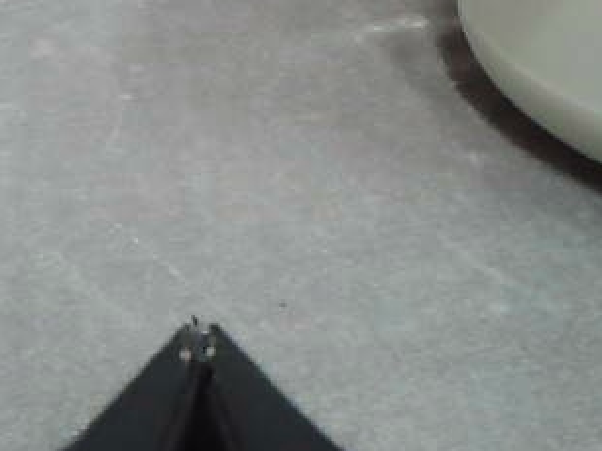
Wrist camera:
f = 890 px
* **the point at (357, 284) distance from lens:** 12 inches
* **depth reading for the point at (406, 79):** 15 inches
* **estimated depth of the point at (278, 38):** 16 inches
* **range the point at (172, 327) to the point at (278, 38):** 7 inches
